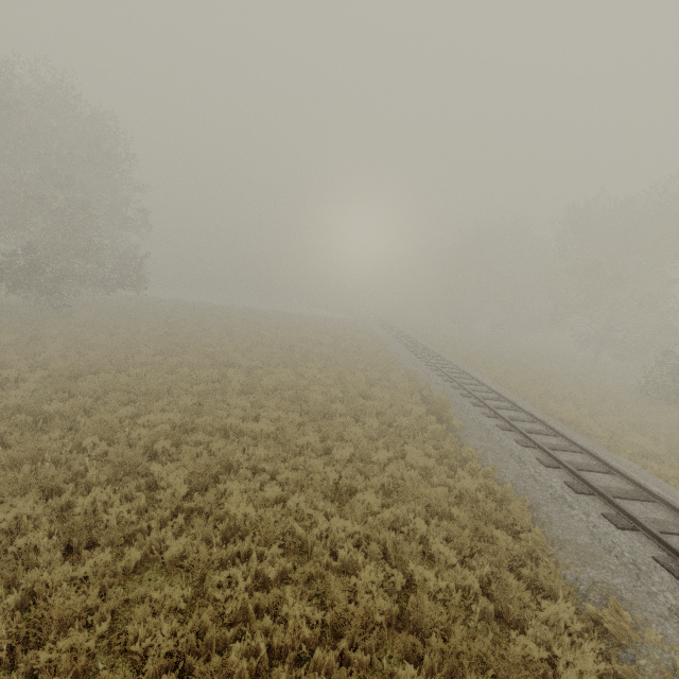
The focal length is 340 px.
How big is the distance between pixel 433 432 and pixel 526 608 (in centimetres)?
602

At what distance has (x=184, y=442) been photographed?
909cm

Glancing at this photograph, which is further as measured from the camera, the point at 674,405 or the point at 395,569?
the point at 674,405

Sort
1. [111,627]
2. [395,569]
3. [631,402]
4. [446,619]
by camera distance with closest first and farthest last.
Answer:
[111,627], [446,619], [395,569], [631,402]

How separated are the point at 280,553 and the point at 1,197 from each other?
27457 mm

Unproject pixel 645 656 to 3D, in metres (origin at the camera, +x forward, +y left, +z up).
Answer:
(4.67, -4.21, -4.35)

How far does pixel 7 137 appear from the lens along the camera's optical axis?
2011cm

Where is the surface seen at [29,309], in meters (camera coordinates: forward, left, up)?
(24.20, 22.12, 2.16)

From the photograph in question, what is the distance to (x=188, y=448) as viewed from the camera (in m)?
8.41

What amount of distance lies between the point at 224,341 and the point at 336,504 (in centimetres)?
1742

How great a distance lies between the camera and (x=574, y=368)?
1162 inches

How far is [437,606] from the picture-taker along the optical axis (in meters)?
5.02

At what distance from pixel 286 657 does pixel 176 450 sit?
5969 mm

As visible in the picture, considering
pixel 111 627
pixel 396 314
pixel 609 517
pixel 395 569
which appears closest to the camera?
pixel 111 627

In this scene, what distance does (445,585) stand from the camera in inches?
207

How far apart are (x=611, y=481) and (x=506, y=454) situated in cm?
256

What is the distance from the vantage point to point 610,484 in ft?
29.4

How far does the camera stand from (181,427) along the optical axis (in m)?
10.4

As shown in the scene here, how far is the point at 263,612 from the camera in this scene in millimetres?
4691

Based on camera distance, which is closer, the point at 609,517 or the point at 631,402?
the point at 609,517

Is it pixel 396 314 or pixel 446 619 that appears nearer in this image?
pixel 446 619
